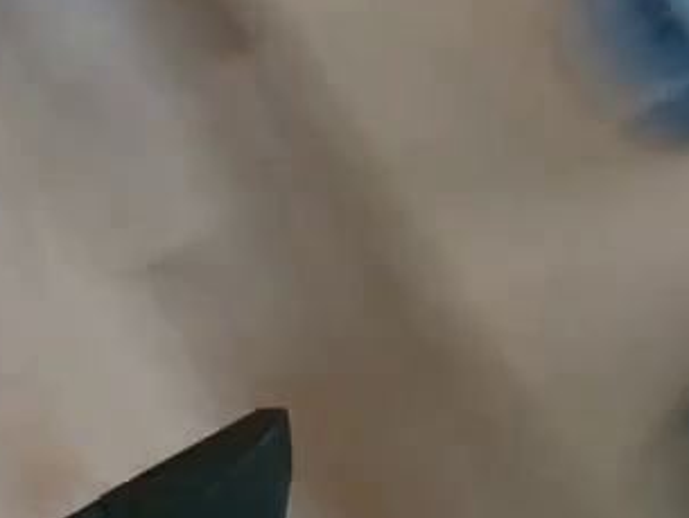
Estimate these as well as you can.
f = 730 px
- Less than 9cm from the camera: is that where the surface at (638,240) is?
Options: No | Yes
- No
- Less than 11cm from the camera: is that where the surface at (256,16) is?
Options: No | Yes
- No
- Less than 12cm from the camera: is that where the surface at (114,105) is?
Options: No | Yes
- No
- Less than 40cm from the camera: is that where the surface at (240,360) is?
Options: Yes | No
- Yes
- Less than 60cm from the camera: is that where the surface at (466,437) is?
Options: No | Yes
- Yes
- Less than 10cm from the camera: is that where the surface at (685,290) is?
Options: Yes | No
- No
